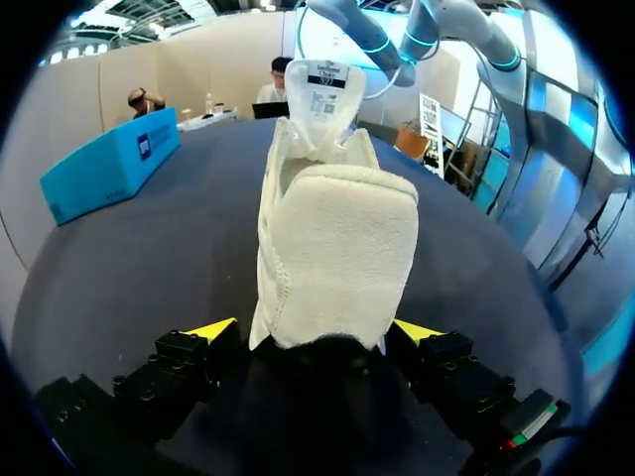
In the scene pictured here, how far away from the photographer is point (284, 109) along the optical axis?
123.0cm

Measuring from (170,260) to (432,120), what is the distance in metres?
2.605

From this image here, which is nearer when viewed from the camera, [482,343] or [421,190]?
[482,343]

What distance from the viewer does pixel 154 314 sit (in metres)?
0.133

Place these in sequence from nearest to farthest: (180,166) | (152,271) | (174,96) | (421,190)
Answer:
1. (152,271)
2. (421,190)
3. (180,166)
4. (174,96)

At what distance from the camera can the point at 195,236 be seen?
209 mm

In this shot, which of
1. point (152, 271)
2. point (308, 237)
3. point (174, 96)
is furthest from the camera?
point (174, 96)

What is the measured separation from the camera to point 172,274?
0.548ft

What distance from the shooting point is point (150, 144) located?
32.4 centimetres

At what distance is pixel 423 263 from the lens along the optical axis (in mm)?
200

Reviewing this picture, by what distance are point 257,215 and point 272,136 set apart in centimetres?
41.6

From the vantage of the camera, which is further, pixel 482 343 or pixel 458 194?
pixel 458 194

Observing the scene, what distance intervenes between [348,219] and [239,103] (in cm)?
237.4

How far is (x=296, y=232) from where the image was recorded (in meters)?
0.069

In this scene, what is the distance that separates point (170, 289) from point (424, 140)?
76.35 inches

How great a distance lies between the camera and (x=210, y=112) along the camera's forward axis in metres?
1.451

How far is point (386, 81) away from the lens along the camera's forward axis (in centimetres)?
146.4

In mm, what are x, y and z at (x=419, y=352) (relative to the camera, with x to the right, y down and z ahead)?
(41, 44, 68)

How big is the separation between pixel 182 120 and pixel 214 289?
191.7 centimetres

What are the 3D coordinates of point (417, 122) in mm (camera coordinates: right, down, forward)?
(1140, -1355, 1875)

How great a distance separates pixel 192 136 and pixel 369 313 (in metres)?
0.813

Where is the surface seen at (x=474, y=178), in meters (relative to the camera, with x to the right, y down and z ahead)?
(1.571, -0.633, 1.565)
